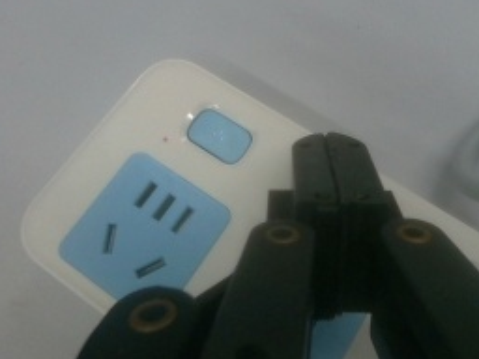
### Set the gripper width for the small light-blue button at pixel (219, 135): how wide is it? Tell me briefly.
1.1 cm wide.

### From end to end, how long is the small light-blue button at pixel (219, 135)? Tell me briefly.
Estimated 1.9 cm.

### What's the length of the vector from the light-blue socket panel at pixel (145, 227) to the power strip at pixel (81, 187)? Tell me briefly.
Roughly 2.2 cm in a straight line.

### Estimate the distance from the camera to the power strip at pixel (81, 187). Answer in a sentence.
I'd estimate 11.2 cm.

